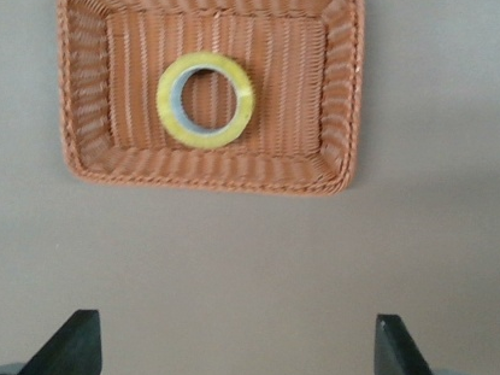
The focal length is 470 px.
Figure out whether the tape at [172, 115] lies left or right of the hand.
left
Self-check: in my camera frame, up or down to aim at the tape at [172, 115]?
up
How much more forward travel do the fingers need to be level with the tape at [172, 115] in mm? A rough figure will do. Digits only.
394
